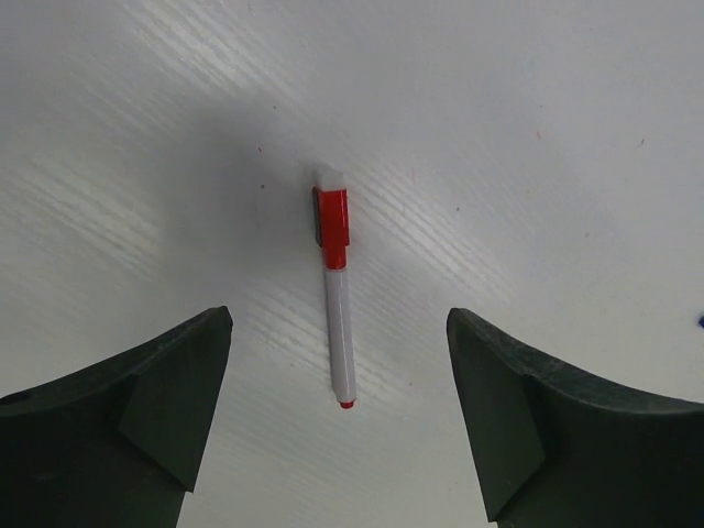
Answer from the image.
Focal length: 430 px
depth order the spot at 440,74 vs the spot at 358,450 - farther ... the spot at 358,450
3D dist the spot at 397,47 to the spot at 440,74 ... 2.1 centimetres
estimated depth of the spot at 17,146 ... 14.5 centimetres
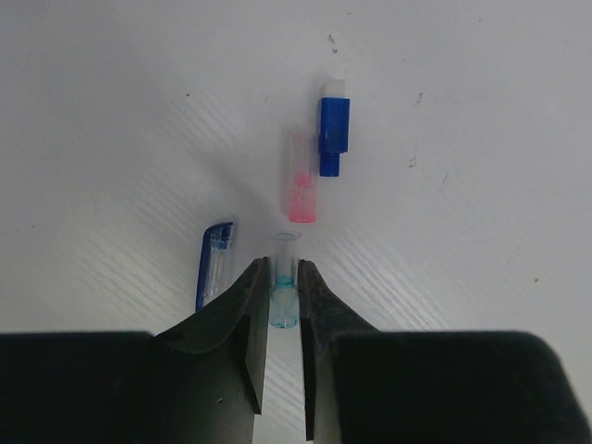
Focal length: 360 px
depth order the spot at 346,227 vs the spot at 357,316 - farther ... the spot at 346,227
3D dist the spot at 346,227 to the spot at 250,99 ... 7.3 centimetres
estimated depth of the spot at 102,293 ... 16.5 centimetres
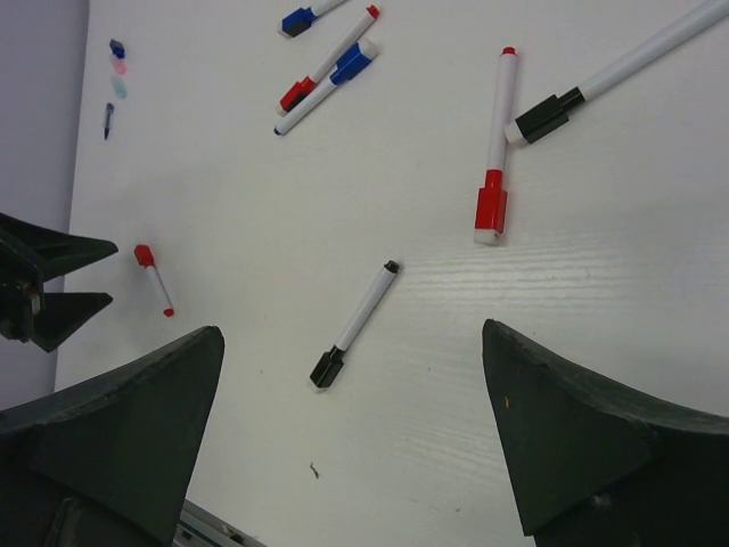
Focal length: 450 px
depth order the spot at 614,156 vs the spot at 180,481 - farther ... the spot at 614,156
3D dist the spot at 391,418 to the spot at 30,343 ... 65.5 centimetres
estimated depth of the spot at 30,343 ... 67.6 centimetres
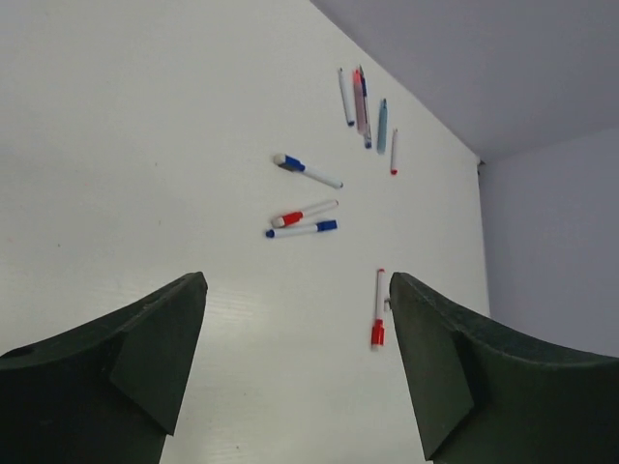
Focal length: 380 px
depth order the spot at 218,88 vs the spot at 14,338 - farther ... the spot at 218,88
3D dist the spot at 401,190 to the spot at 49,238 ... 49.0 centimetres
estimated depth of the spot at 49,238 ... 26.2 centimetres
